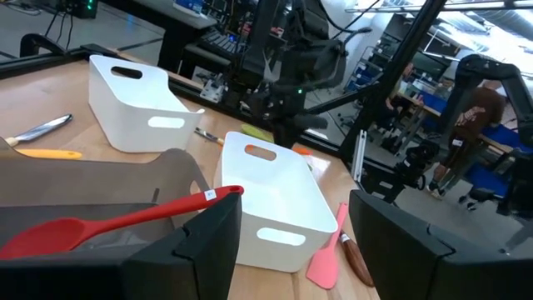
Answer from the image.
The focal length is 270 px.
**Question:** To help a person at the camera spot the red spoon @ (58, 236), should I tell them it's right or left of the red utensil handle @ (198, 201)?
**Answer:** left

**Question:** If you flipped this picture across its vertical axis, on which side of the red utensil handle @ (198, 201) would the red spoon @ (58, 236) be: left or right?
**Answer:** right

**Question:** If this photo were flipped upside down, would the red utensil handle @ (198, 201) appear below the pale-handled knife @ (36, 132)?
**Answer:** no

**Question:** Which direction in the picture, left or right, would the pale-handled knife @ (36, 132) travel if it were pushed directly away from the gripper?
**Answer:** left

